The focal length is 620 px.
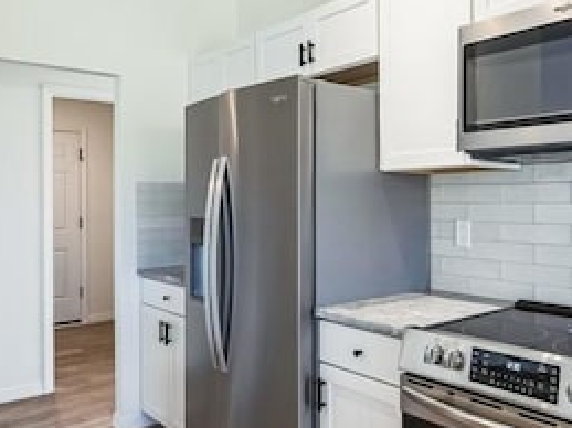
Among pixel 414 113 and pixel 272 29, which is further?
pixel 272 29

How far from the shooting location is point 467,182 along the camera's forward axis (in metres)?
2.53

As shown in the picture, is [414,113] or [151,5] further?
[151,5]

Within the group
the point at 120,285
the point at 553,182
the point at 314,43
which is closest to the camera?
the point at 553,182

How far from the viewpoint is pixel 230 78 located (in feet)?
11.7

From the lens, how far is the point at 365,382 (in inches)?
83.6

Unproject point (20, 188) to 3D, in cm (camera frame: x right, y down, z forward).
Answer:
(-177, -18, 458)

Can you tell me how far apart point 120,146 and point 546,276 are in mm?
2516

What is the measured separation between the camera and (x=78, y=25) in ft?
11.8

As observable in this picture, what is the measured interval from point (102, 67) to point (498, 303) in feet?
8.44

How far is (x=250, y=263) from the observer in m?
2.51

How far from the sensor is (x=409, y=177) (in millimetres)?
2620

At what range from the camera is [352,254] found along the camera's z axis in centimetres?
241

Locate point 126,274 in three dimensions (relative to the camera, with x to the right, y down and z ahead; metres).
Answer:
(-0.88, 0.34, 3.76)

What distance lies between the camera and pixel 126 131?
3.76 m

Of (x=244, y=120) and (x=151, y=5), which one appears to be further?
(x=151, y=5)

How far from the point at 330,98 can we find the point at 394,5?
18.6 inches

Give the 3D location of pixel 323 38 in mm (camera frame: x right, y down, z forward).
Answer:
(187, -802, 2818)

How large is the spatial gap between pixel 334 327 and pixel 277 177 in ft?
1.95

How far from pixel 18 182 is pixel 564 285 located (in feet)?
12.2

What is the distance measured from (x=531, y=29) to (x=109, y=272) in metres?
5.75

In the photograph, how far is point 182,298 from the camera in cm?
323

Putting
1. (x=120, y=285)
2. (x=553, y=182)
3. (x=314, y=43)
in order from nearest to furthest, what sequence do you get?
1. (x=553, y=182)
2. (x=314, y=43)
3. (x=120, y=285)
